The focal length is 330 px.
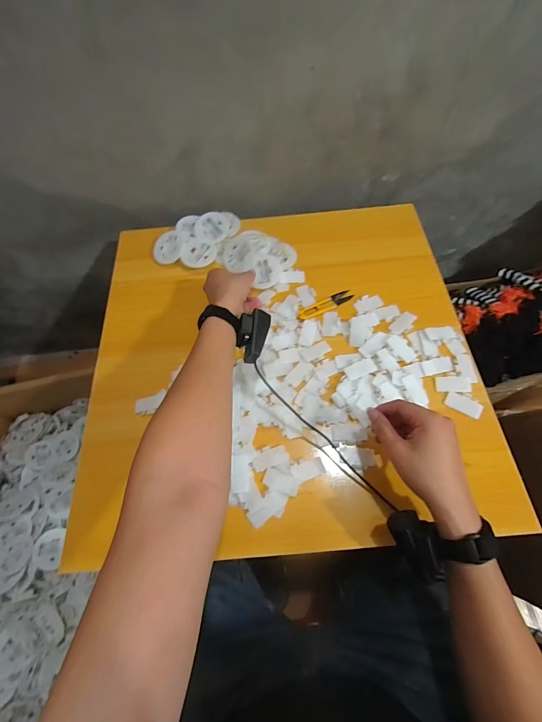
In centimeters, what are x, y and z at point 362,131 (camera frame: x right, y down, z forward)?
(16.2, -40.9, 58.3)

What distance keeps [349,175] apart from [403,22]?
0.730 feet

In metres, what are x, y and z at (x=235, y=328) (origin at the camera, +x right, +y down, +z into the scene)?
(-0.046, -0.042, 0.426)

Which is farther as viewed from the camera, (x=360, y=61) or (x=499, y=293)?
(x=499, y=293)

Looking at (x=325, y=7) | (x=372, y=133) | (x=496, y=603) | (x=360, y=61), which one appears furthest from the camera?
(x=372, y=133)

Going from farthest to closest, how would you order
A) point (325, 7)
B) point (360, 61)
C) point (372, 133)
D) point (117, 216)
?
1. point (117, 216)
2. point (372, 133)
3. point (360, 61)
4. point (325, 7)

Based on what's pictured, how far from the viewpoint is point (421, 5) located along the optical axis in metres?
0.451

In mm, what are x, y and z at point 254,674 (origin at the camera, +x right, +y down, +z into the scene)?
(-20, 369, 385)

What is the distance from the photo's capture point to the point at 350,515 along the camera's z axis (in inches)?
16.28

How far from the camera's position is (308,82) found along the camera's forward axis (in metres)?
0.524

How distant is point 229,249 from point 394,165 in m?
0.366

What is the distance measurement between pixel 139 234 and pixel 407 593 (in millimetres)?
771

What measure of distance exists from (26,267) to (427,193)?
98.8 centimetres

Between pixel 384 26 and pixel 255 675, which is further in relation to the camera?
pixel 384 26

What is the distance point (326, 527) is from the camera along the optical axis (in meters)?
0.413

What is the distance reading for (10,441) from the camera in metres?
0.807

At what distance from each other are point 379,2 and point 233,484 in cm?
68.5

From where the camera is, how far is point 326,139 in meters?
0.597

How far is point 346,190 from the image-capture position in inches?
27.34

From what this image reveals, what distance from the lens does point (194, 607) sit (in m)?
0.220

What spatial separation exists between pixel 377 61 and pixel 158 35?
0.327m

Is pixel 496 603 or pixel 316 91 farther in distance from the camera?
pixel 316 91

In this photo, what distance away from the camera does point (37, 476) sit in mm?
720
